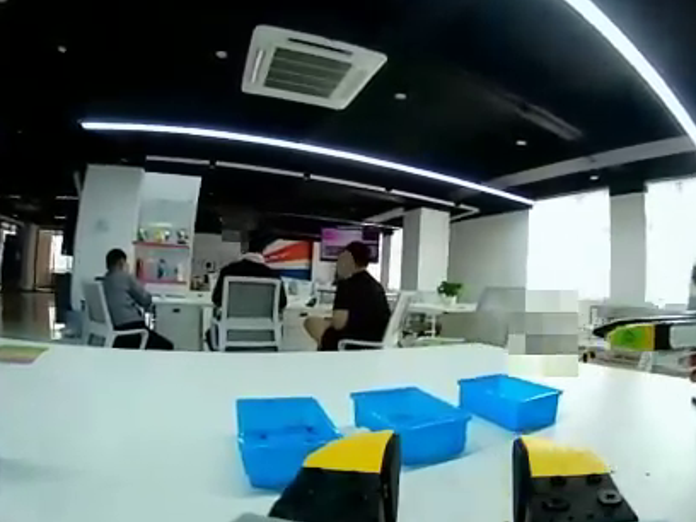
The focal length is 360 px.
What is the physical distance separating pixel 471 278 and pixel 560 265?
5.010 feet

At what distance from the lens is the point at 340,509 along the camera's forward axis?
70mm

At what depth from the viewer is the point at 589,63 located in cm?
205.5

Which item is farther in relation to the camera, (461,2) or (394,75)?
(394,75)

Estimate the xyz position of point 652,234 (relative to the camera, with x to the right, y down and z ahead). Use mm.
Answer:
(3969, -415, 3516)

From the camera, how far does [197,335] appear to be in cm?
293.4

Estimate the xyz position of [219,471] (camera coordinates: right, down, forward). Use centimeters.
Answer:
(-17.6, 24.6, 37.0)

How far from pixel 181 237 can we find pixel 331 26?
266.8 cm

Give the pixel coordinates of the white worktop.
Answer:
(111,430)

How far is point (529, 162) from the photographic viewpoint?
4225mm

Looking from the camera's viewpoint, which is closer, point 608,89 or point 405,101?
point 608,89

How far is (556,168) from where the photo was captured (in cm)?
408.0

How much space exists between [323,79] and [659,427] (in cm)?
275.0

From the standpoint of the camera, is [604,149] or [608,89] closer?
[608,89]

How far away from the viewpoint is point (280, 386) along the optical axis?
0.761 m

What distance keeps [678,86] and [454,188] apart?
3.678 metres

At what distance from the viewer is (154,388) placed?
653mm

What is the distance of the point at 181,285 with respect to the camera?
3583mm
